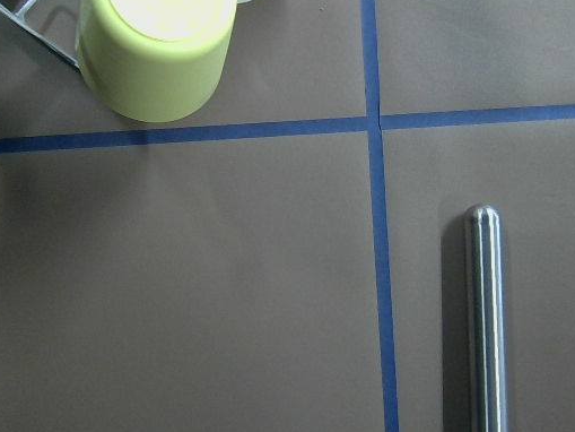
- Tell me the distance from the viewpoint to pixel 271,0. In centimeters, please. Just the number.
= 35.4
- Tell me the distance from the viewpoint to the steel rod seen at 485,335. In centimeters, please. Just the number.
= 36.0
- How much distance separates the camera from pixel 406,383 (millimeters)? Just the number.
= 370
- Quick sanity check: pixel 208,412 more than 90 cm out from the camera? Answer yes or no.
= no
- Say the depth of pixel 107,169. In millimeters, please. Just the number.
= 354
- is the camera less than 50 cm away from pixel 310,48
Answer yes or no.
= yes
